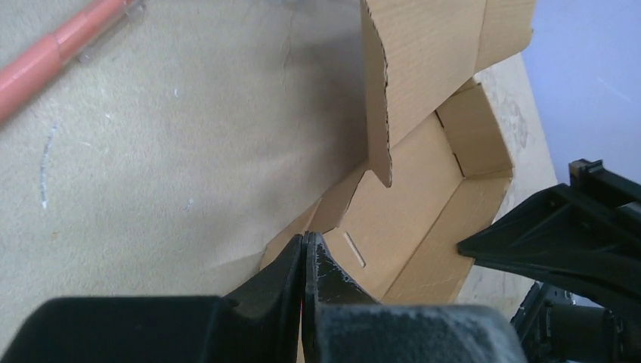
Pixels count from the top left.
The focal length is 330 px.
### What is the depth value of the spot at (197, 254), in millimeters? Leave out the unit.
163

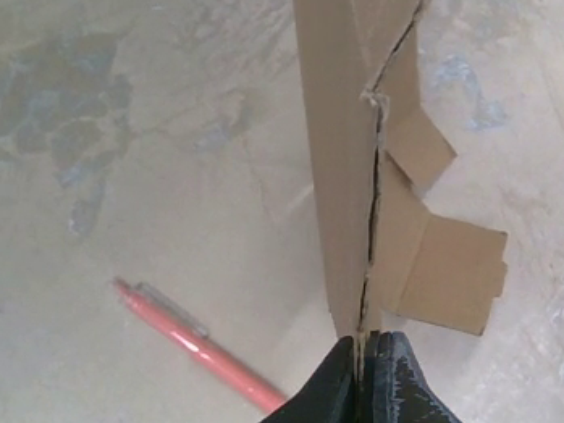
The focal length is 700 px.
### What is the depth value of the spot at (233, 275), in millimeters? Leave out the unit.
396

